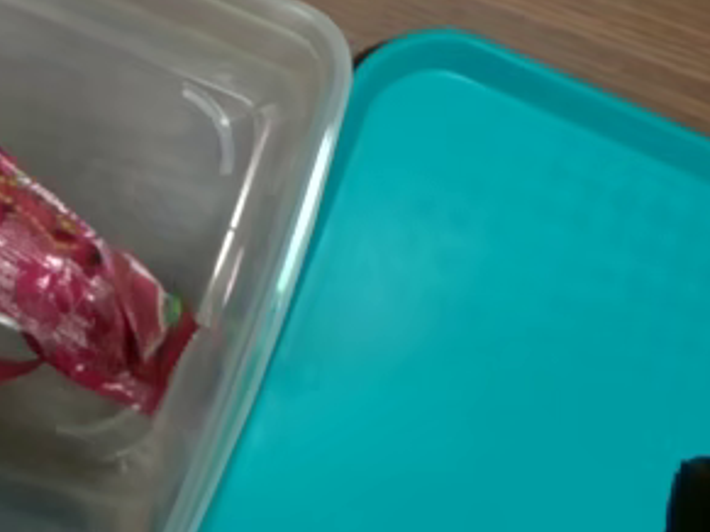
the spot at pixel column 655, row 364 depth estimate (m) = 0.376
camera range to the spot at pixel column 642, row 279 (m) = 0.373
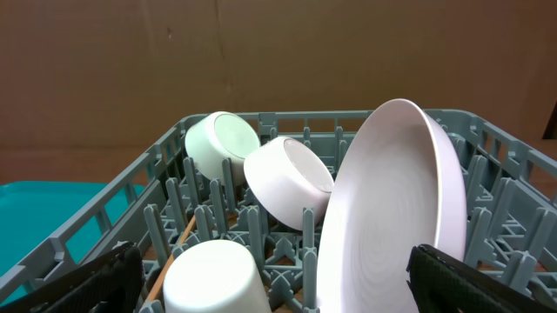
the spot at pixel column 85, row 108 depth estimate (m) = 0.629
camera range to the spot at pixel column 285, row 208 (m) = 0.290
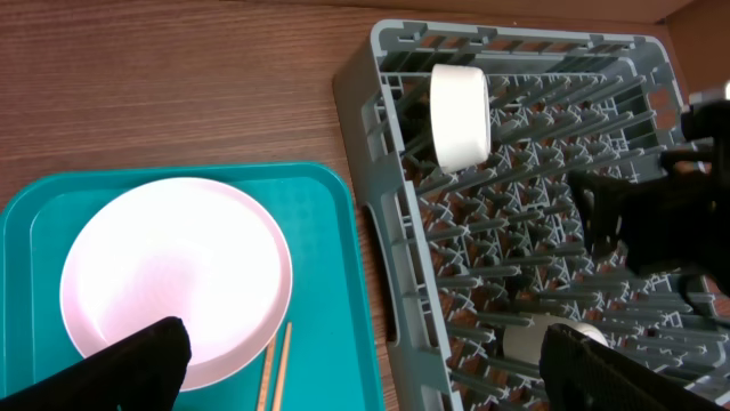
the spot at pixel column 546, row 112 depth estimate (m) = 0.551
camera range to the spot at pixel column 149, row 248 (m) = 0.335
